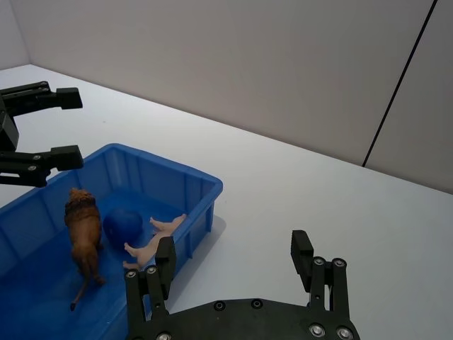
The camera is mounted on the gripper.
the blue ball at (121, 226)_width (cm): 4.4
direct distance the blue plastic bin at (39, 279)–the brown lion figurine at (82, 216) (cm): 8.1
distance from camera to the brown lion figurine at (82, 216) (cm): 29.3
